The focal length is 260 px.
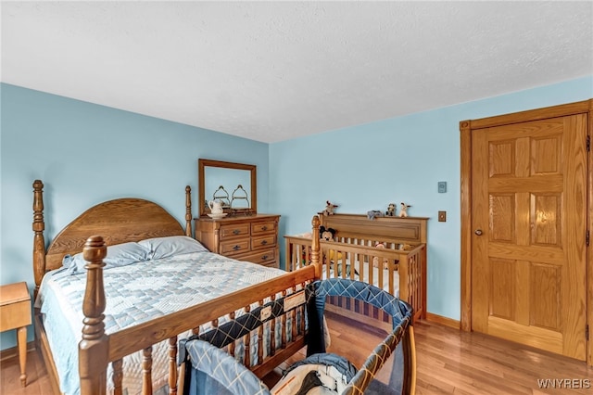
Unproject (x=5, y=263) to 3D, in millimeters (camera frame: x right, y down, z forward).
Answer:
(-2430, 552, 2135)

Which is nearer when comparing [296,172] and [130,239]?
[130,239]

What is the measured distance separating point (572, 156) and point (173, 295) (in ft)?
10.6

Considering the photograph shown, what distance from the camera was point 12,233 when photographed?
2164mm

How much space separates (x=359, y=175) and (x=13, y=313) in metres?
3.40

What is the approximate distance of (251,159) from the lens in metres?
4.16

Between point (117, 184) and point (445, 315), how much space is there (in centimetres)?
373

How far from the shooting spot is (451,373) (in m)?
1.93

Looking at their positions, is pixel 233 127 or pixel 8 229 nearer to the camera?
pixel 8 229

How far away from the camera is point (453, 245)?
264 cm

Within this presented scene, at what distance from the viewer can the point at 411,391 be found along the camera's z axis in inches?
44.9

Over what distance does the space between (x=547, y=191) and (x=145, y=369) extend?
3.06 m

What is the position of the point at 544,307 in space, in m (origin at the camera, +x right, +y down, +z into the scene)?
(2.13, 0.95, 2.21)

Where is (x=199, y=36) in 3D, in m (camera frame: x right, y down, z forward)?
(-0.56, -0.93, 1.49)

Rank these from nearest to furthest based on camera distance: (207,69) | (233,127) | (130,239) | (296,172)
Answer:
(207,69), (130,239), (233,127), (296,172)

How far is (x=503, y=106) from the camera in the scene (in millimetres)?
2377

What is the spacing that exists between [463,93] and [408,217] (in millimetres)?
1330

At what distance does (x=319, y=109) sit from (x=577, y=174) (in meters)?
2.28

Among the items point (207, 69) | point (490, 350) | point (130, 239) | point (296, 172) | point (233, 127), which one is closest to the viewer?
point (207, 69)

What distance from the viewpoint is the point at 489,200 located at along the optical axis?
8.09 feet

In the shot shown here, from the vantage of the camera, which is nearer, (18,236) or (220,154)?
(18,236)

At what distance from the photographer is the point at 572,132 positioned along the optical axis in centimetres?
208

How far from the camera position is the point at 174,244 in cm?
283
